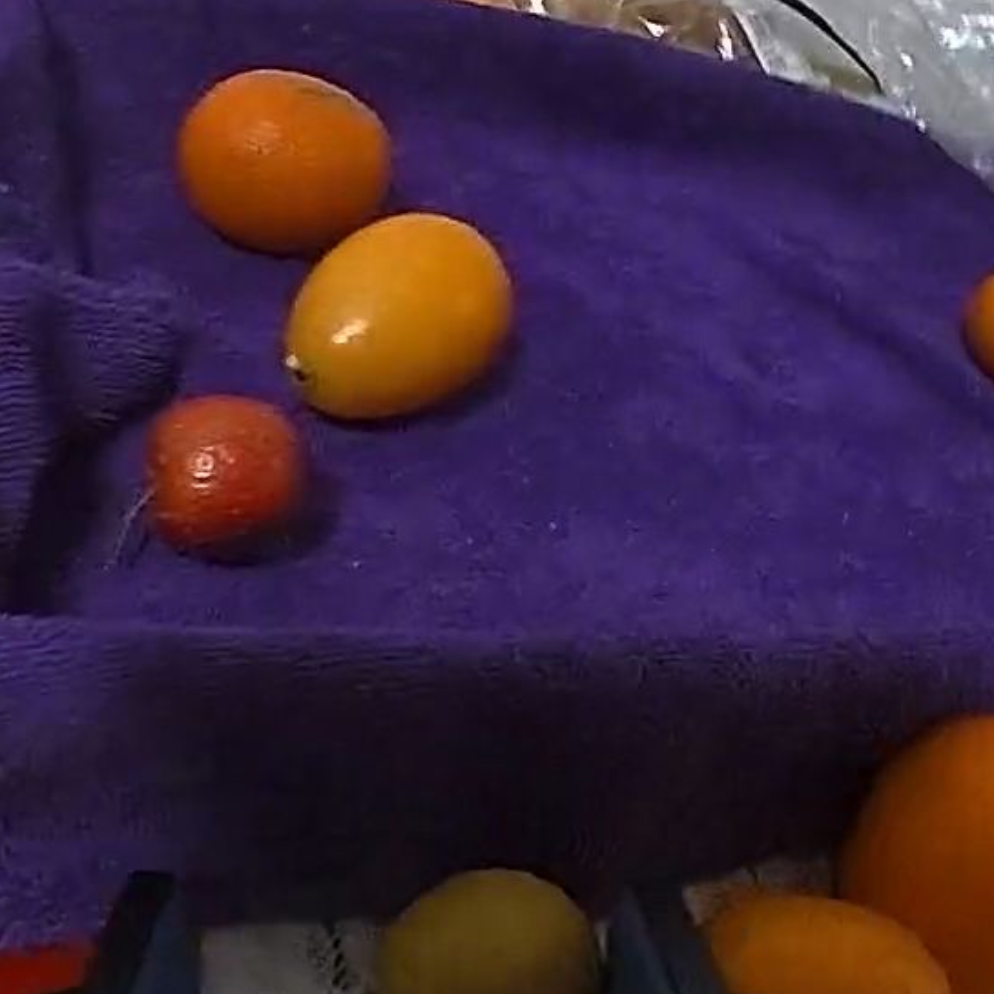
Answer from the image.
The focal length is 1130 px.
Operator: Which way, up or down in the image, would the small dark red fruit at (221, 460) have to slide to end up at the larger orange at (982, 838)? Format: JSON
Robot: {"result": "down"}
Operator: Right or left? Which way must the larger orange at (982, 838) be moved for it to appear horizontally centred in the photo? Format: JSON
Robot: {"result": "left"}
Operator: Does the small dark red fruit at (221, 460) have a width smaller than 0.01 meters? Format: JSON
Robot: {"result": false}
